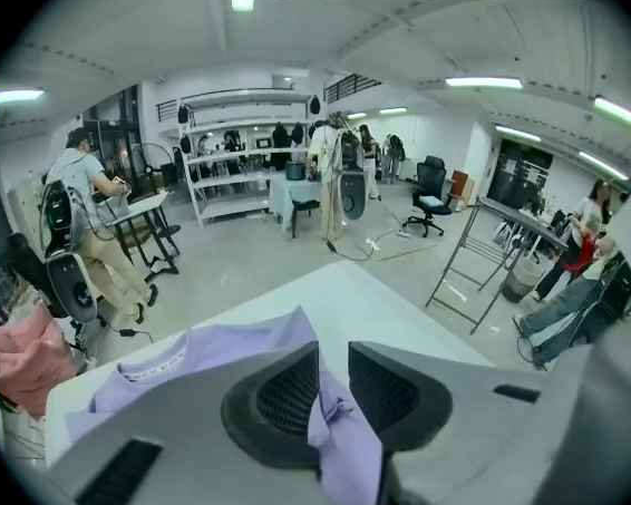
the spot at pixel 401,277 camera range (metres): 1.52
the spot at pixel 471,254/the spot at pixel 181,302 farther from lens: spot at pixel 471,254
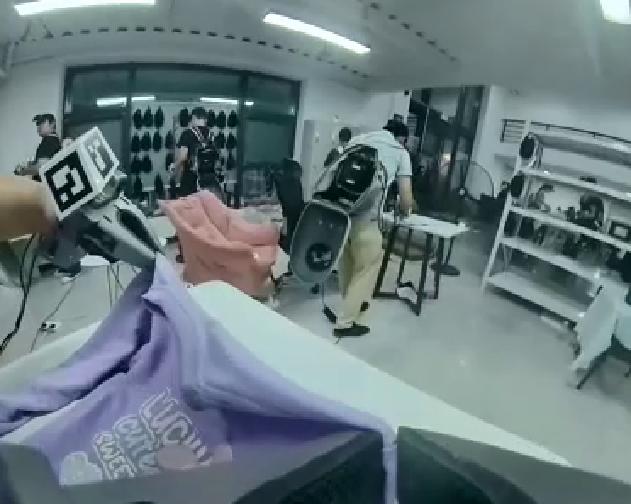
the spot at pixel 350,207 camera range (metres): 1.49
the spot at pixel 423,375/the spot at pixel 284,306 farther from lens: spot at pixel 284,306
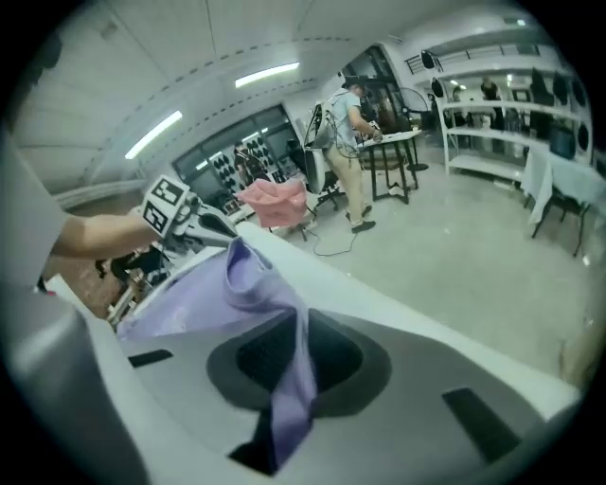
the spot at pixel 311,215 camera range (metres): 2.12
the spot at pixel 307,219/the spot at pixel 211,132 farther from lens: spot at pixel 211,132
